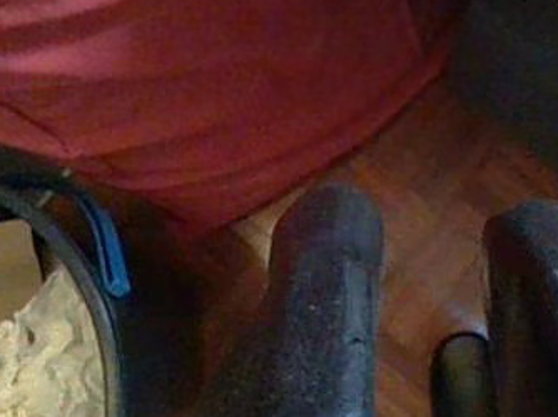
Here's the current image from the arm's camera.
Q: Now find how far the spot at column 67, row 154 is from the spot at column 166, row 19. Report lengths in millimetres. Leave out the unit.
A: 121
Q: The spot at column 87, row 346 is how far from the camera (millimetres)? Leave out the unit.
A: 519
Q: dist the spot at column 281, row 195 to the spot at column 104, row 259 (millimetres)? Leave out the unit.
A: 246
